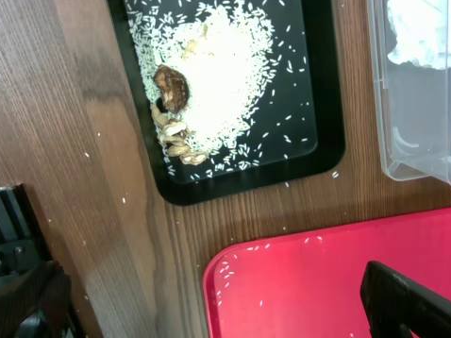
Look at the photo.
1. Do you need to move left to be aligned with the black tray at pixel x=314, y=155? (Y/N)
N
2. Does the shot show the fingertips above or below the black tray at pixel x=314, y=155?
In the shot, the fingertips are below the black tray at pixel x=314, y=155.
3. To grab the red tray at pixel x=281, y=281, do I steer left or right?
I'd say right.
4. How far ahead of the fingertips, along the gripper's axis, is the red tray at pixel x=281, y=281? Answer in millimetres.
Approximately 209 millimetres.
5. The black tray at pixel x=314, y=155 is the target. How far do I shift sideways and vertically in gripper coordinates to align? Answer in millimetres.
Move 110 millimetres right and 64 millimetres down.
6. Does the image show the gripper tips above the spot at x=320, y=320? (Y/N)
Y.
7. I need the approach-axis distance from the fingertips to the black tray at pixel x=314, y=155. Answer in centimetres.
Roughly 24.1 centimetres ahead of the tips.
